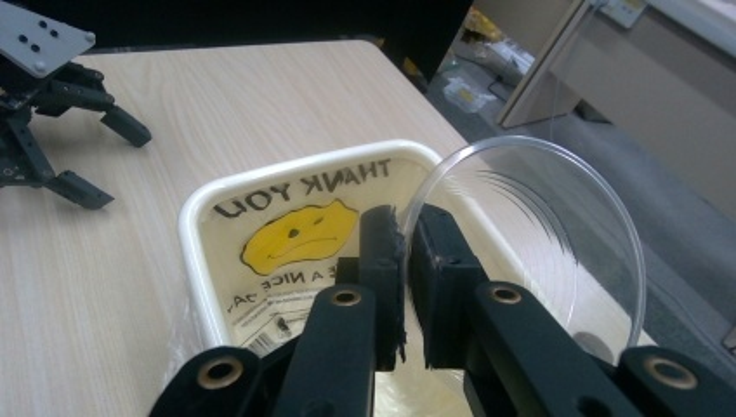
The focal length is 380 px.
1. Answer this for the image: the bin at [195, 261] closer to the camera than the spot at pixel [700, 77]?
yes
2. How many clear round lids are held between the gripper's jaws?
One clear round lid is held between the jaws.
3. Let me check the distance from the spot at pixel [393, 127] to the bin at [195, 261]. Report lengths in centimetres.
37.5 cm or so.
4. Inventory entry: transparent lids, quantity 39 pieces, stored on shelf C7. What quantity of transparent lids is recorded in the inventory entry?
The recorded quantity is 39 pieces.
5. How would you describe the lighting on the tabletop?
Fairly even indoor lighting
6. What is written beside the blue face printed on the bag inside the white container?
The printed face is yellow rather than blue, and the words "THANK YOU" appear beside it in reverse.
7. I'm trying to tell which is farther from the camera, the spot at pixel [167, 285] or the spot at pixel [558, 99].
The farther one is the spot at pixel [558, 99].
